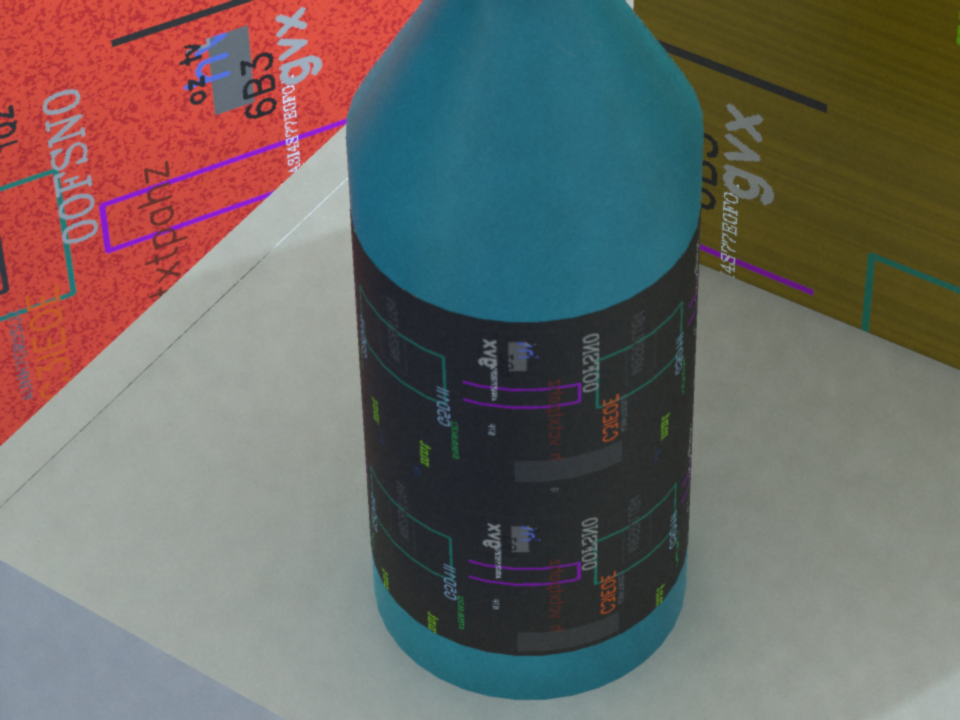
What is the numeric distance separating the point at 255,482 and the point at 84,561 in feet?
0.14

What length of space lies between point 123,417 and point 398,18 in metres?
0.64

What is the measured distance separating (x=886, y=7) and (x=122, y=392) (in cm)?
20.0

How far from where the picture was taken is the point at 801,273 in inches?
31.38

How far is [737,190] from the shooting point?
79.1 centimetres

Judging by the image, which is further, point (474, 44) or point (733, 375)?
point (733, 375)

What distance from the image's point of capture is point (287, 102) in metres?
1.40

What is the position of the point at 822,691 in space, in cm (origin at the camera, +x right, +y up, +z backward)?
(7.3, -7.1, -72.4)

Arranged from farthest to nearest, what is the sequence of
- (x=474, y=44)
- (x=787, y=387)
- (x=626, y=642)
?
(x=787, y=387) → (x=626, y=642) → (x=474, y=44)

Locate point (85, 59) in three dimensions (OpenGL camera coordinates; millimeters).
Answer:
(-156, 119, -1337)

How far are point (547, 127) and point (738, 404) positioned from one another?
0.18 meters

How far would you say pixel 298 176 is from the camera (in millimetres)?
840

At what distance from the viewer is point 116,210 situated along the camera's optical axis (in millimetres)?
1398

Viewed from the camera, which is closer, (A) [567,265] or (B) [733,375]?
(A) [567,265]

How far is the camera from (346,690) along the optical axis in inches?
28.61

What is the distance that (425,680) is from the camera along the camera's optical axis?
28.67 inches

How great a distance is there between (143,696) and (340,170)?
6.11 inches

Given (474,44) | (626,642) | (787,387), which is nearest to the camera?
(474,44)

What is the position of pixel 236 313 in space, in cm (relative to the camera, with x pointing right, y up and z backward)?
(-5.8, 1.1, -80.7)

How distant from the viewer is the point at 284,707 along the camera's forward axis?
2.374 feet

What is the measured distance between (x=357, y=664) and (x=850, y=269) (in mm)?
153

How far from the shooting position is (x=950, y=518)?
758mm
